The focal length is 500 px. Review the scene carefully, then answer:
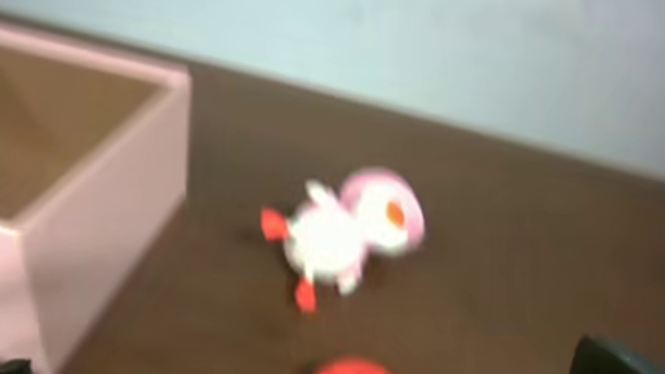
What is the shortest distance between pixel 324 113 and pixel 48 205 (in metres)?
0.394

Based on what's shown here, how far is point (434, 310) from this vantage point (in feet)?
1.149

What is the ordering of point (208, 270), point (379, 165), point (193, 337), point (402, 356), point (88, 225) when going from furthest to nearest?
point (379, 165) → point (208, 270) → point (402, 356) → point (193, 337) → point (88, 225)

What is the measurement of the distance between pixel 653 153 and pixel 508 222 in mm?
262

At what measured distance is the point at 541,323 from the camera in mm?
363

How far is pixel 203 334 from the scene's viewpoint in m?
0.288

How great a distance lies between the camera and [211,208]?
0.388 m

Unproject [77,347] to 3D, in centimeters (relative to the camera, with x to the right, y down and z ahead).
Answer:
(-14.2, 8.9, 26.2)

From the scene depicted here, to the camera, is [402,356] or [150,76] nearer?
[402,356]

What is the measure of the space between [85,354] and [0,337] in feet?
0.146

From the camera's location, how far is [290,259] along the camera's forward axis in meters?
0.337

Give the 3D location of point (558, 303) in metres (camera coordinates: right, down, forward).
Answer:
(0.166, 0.087, 0.385)

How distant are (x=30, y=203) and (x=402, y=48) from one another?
42.3 cm

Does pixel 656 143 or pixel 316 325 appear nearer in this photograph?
pixel 316 325

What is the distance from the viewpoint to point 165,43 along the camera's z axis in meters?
0.629

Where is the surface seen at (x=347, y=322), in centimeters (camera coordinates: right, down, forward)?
(0.9, 8.8, 32.2)

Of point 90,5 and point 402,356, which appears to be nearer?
point 402,356

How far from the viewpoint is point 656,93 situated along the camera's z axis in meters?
0.573

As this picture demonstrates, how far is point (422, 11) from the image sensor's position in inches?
22.21

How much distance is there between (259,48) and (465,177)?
291 mm

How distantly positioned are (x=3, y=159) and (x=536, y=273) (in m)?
0.439

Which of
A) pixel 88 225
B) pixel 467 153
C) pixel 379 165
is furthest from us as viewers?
pixel 467 153

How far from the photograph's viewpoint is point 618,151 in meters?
0.613
